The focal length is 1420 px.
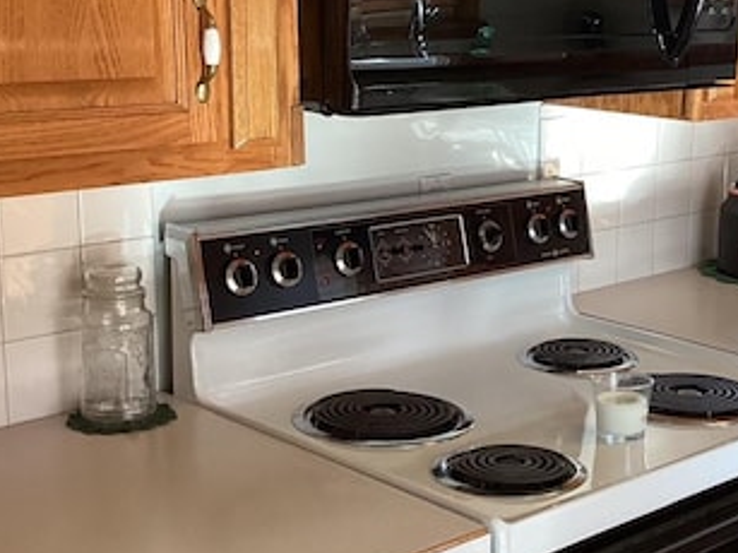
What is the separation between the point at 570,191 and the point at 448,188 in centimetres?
22

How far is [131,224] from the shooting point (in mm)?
1875

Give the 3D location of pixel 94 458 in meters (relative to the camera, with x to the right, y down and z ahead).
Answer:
(-0.32, 0.22, 1.72)

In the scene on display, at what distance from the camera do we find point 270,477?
165cm

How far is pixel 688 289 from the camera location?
2.53 m

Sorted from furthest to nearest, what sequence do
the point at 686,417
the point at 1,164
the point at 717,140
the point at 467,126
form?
the point at 717,140
the point at 467,126
the point at 686,417
the point at 1,164

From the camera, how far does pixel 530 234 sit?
86.8 inches

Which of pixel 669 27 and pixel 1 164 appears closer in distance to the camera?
pixel 1 164

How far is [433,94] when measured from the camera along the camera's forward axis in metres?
1.70

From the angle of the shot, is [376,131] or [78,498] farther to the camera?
[376,131]

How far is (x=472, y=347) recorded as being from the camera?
7.20 feet

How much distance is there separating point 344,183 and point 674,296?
0.73 metres

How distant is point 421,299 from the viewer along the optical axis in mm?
2133

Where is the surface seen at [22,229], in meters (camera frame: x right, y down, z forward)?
(-0.42, -0.06, 1.79)

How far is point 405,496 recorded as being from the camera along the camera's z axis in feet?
5.23

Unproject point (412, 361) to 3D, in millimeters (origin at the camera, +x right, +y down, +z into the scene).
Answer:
(65, 127, 2123)

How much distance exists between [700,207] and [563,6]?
3.23ft

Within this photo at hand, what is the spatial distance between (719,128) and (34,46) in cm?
158

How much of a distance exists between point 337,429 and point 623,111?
0.79 meters

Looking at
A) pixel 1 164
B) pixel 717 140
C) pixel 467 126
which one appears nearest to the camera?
pixel 1 164

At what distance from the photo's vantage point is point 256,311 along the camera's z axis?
73.9 inches

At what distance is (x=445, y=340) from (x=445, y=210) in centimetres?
21

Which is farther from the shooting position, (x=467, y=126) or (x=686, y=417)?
(x=467, y=126)
